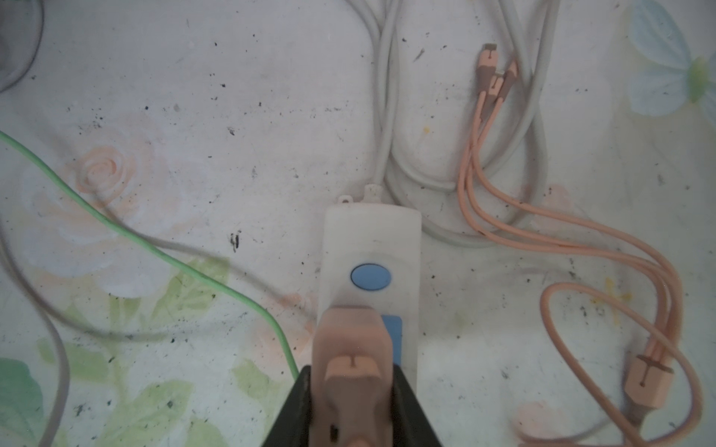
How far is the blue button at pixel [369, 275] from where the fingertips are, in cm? 4.5 centimeters
